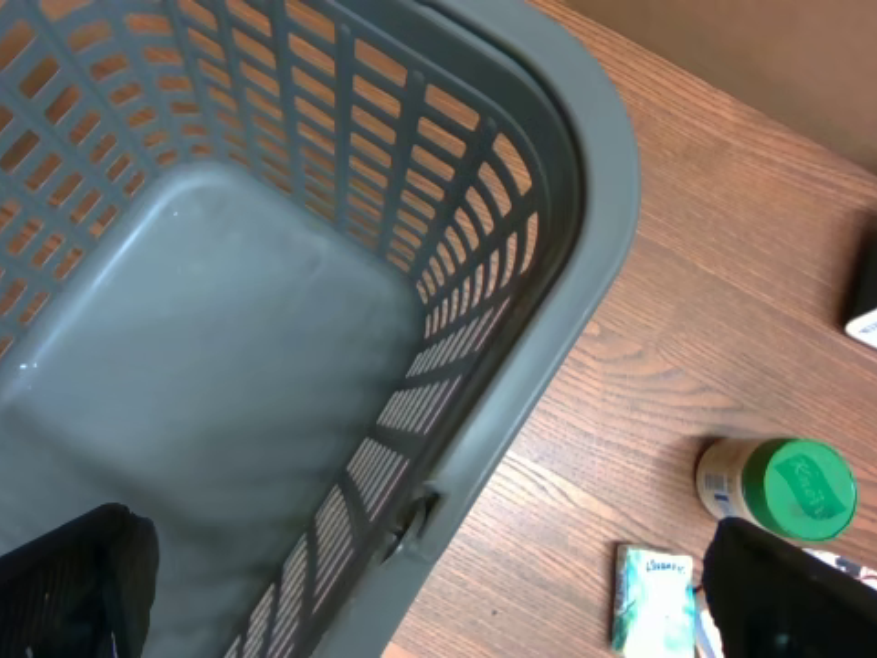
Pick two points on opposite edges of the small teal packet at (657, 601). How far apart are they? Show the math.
Real size: about 5.5 cm
Opposite edges: (614, 601), (693, 601)
Apparent size = 693 - 614 = 79 px
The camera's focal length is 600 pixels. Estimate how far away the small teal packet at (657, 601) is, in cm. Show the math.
Distance = focal length * real size / apparent size = 600 * 5.5 / 79 = 41.8 cm
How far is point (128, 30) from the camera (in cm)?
29.8
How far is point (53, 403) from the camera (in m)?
0.401
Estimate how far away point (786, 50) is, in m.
0.483
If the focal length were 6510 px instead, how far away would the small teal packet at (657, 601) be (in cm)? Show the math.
Distance = focal length * real size / apparent size = 6510 * 5.5 / 79 = 453.2 cm
